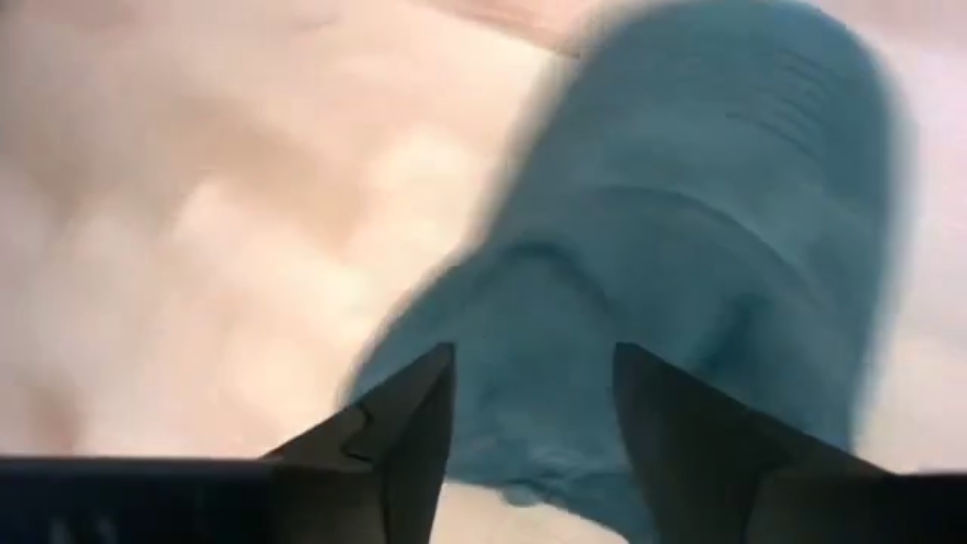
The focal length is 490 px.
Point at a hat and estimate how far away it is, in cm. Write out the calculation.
Pixel: (680, 287)
Opposite edges: (525, 164), (855, 403)
Span in the image = √((855 − 525)² + (403 − 164)²) = 407 px
Physical span ≈ 15.9 cm
Depth = focal length × physical span ÷ span in the image = 490 × 15.9 ÷ 407 = 19.1 cm
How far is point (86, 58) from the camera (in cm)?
35.2
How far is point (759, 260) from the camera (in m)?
0.177
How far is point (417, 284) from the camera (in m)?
0.247
